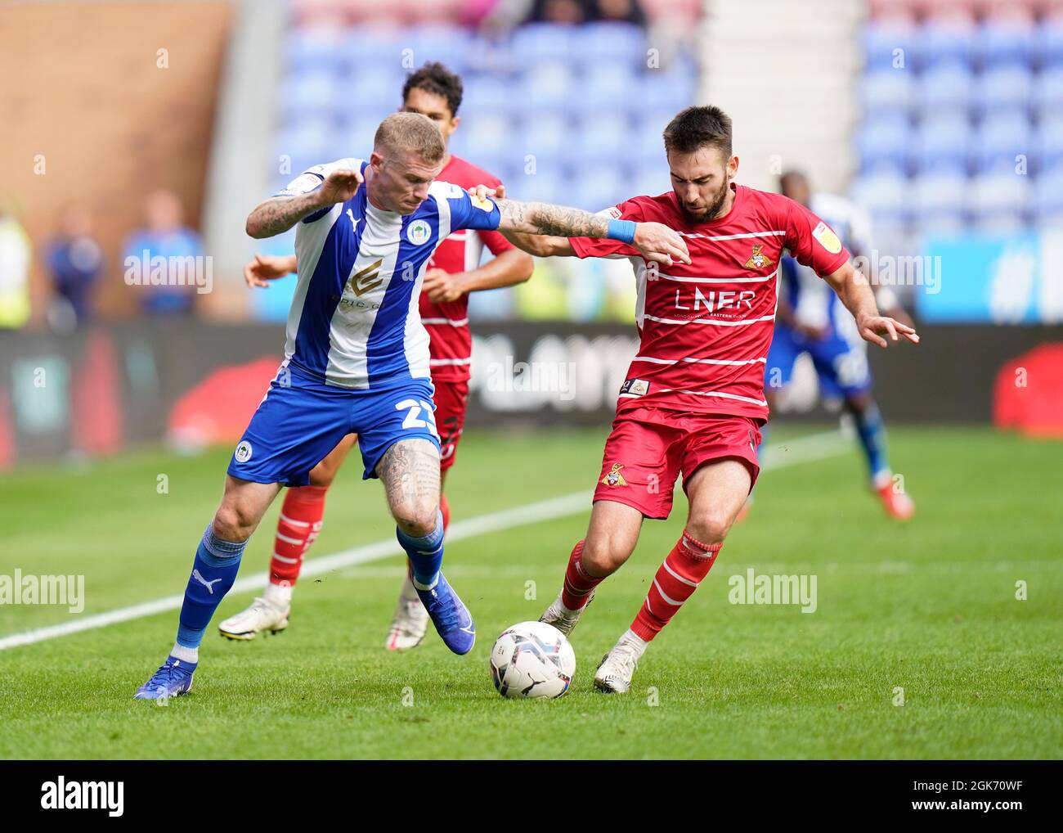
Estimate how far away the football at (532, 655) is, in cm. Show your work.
Edge pixels: (489, 660), (575, 660)
Actual size ~ 31.0 cm
Size in the image = 575 - 489 = 86 px
Focal length ~ 1610 px
Distance from the camera = focal length * actual size / size in the image = 1610 * 31.0 / 86 = 580.3 cm
